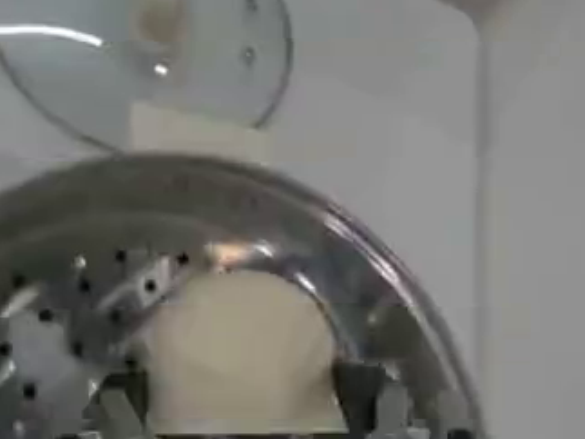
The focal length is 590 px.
Operator: closest to cam between the baozi seen at column 241, row 343 and the spot at pixel column 383, row 349?
Robot: baozi seen at column 241, row 343
Operator: From this vantage point, how far off is the spot at pixel column 339, row 71? (in millimetres)
Robot: 619
Operator: Measure the baozi seen at column 241, row 343 to the spot at pixel column 339, row 71, straight line. (in millimetres)
Robot: 477
Operator: Is the spot at pixel column 263, row 120 more remote from the camera than the spot at pixel column 259, row 387?
Robot: yes
Operator: Please report the distance between the lens and the spot at pixel column 513, row 361. (in millimetres)
Robot: 570
Operator: Tell me the distance from the viewpoint to the spot at pixel column 301, row 113. (in millimetres)
Robot: 580
